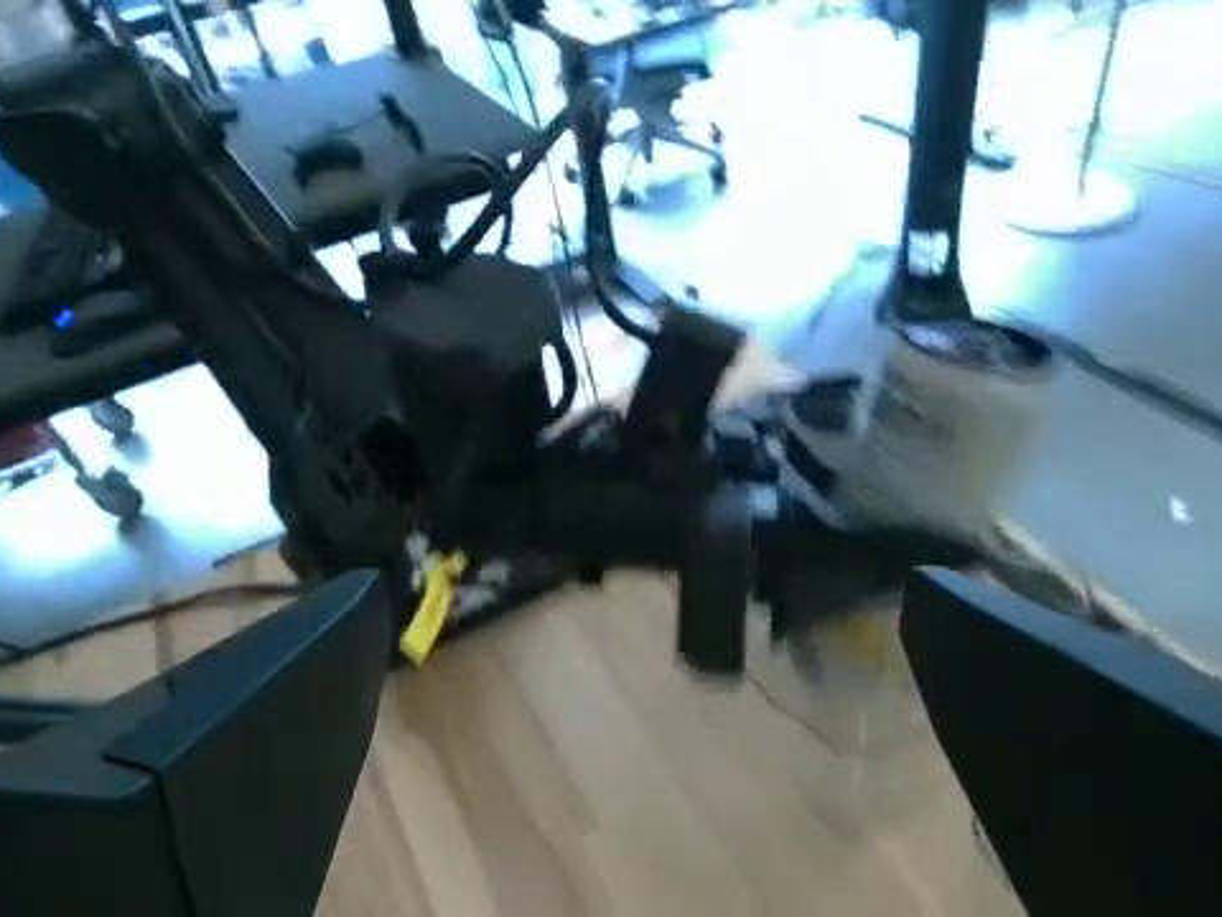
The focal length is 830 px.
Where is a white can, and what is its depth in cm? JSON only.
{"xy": [950, 411], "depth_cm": 28.3}
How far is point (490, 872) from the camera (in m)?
0.461
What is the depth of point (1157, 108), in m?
2.911
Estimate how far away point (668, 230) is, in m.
2.880
